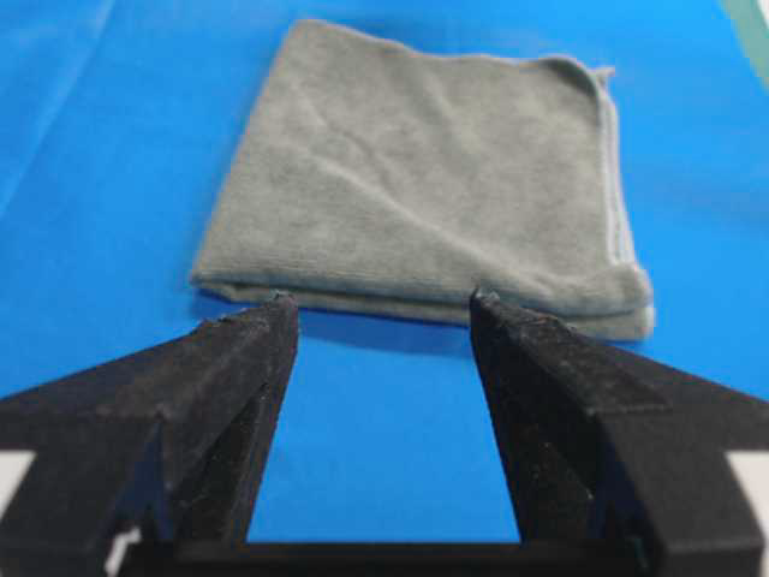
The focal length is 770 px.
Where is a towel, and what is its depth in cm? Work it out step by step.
Location: (401, 179)
Endpoints: (236, 156), (621, 196)
Apparent size = √((621 − 236)² + (196 − 156)²) = 387 px
Real size ≈ 22.5 cm
Distance = focal length × real size ÷ apparent size = 770 × 22.5 ÷ 387 = 44.8 cm
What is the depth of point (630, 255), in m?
0.416
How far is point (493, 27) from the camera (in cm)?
58.9
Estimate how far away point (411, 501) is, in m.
0.317
